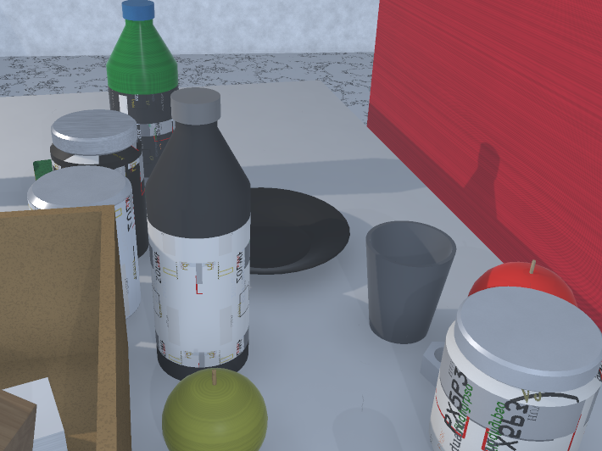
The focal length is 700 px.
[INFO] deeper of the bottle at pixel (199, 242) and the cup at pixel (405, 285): cup
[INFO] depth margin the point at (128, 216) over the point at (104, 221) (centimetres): 7
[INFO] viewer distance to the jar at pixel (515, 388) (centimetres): 38
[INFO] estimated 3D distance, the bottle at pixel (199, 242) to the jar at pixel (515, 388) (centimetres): 20
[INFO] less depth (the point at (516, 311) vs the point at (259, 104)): point at (516, 311)
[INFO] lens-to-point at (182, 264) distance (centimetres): 44
